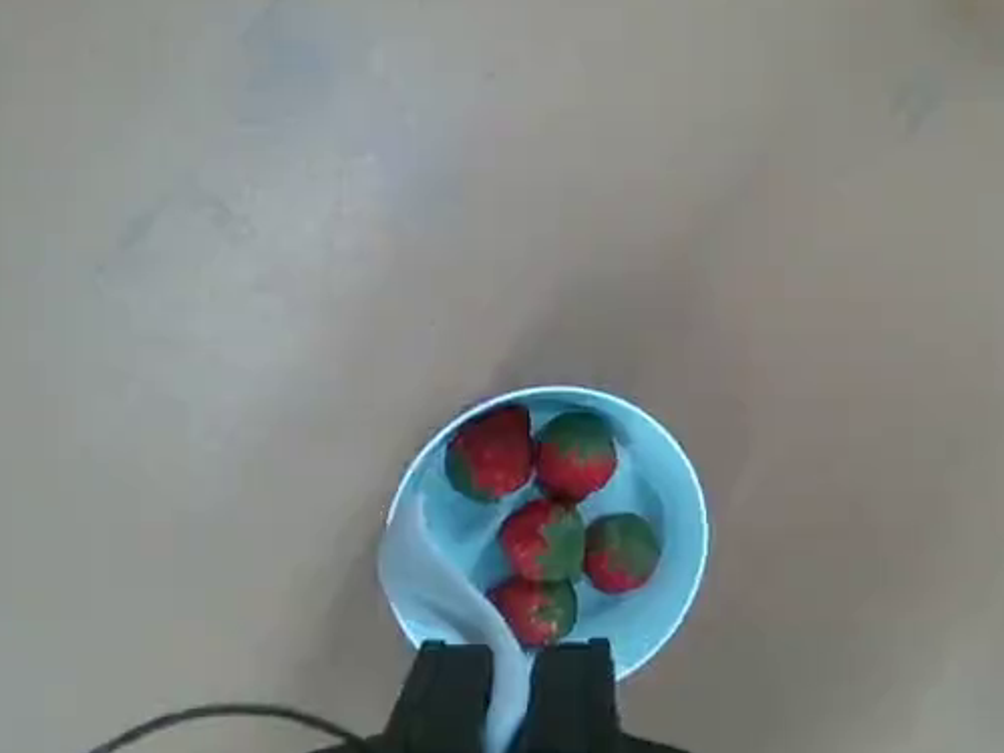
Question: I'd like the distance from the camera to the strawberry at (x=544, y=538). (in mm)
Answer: About 284 millimetres.

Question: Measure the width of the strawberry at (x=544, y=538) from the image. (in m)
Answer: My estimate is 0.031 metres.

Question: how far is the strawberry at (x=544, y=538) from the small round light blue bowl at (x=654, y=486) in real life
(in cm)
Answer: It's about 5.5 centimetres.

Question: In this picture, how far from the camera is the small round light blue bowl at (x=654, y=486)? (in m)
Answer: The small round light blue bowl at (x=654, y=486) sits about 0.312 metres away.

